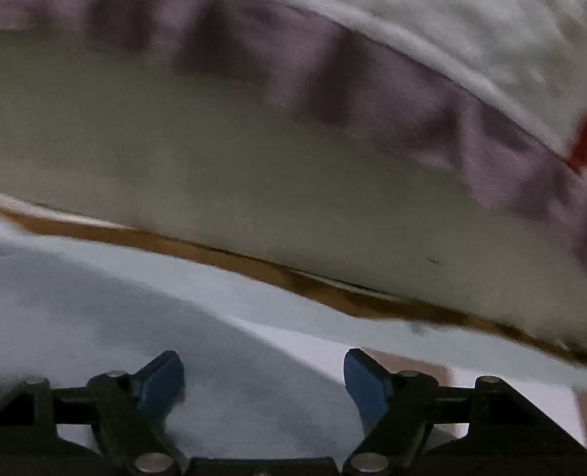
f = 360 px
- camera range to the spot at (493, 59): 5 in
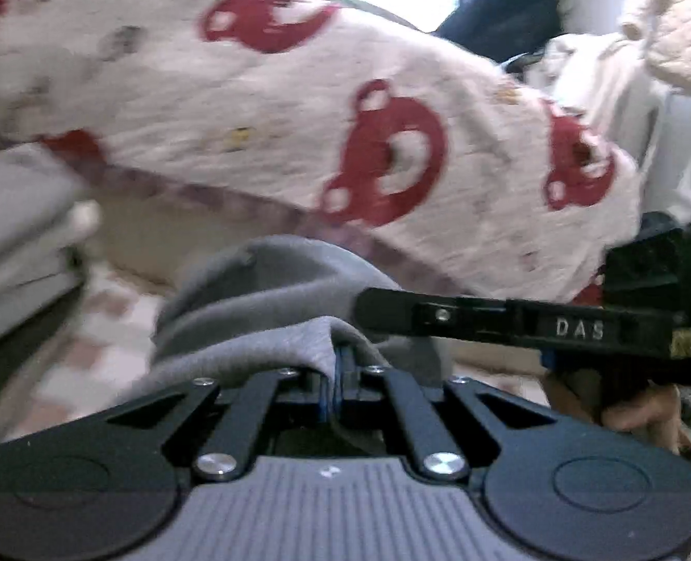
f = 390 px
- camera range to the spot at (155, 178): 21 in
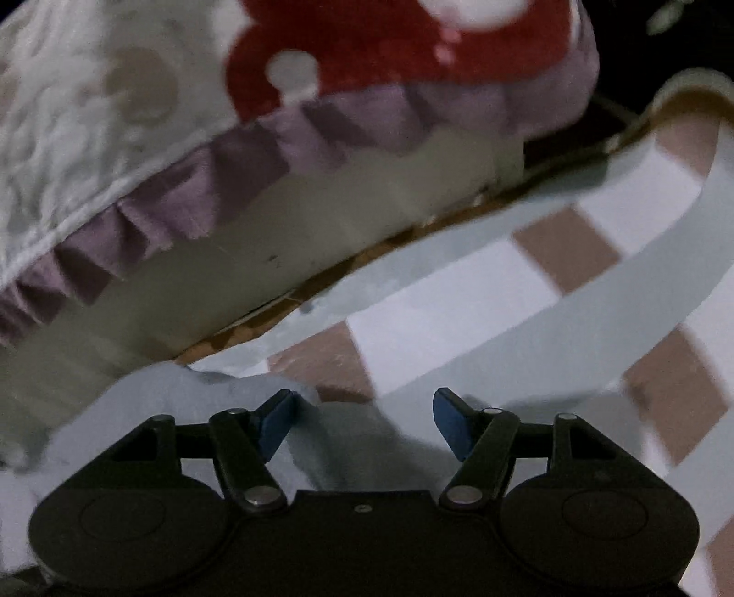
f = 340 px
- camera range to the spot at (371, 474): 7 in
